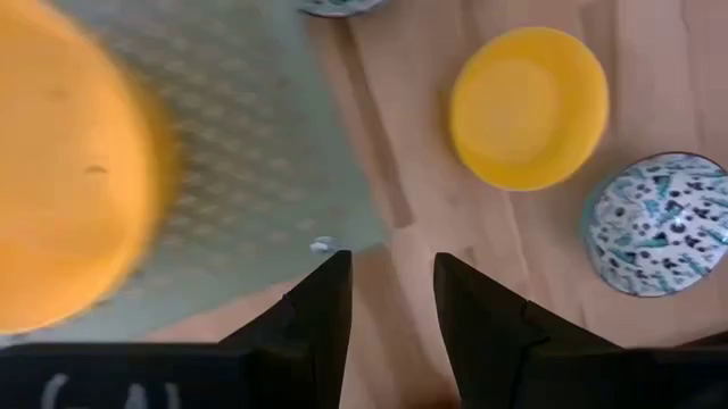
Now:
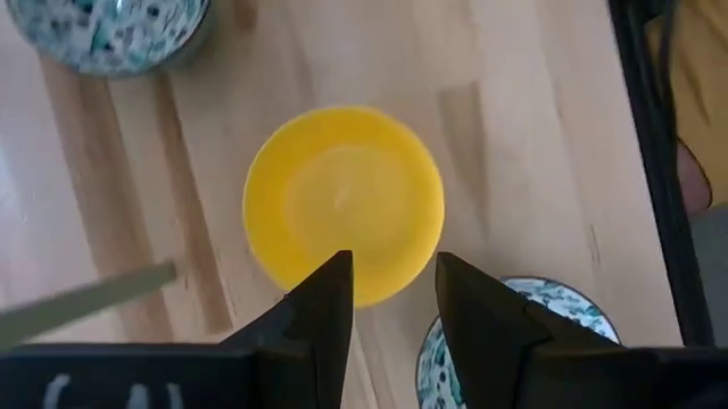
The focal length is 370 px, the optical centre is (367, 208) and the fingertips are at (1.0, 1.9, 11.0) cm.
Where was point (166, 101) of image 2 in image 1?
[346, 35]
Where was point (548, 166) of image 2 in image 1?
[672, 64]
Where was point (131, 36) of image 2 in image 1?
out of view
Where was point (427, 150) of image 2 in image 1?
[595, 57]
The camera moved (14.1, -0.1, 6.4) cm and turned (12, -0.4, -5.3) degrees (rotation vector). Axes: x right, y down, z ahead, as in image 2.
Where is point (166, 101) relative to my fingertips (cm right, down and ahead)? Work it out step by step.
In image 1: (346, 35)
Lens distortion: small
Without the rotation = (346, 35) rotated by (-12, 0.4, 5.3) degrees = (361, 121)
Parallax in x = 361 - 166 = 195 px
Pixels from centre = 361 - 367 = -6 px
Depth = (focal length * move right - pixels from centre * move ahead) / parallax = (370 * 14.1 - (-6) * 6.4) / 195 = (5217 - (-38.4)) / 195 = 5255.4 / 195 = 27.0 cm
Right of the camera ~ -14.8 cm
Down from the camera ~ -7.9 cm
Offset = (right, down, depth) - fingertips = (-14.8, -7.9, 27.0) - (1.0, 1.9, 11.0) = (-15.8, -9.8, 16.0) cm
If I closed now, would that point be between the fingertips? no
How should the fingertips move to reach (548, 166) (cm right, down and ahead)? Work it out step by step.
In image 1: (672, 64)
Lens distortion: small
Without the rotation = (672, 64) rotated by (-12, 0.4, 5.3) degrees = (669, 174)
Parallax in x = 669 - 548 = 121 px
Pixels from centre = 669 - 367 = 302 px
Depth = (focal length * move right - pixels from centre * move ahead) / parallax = (370 * 14.1 - 302 * 6.4) / 121 = (5217 - 1932.8) / 121 = 3284.2 / 121 = 27.1 cm
Right of the camera ~ 13.5 cm
Down from the camera ~ -3.1 cm
Offset = (right, down, depth) - fingertips = (13.5, -3.1, 27.1) - (1.0, 1.9, 11.0) = (12.5, -5.0, 16.1) cm
If I closed now, would that point be between the fingertips? no
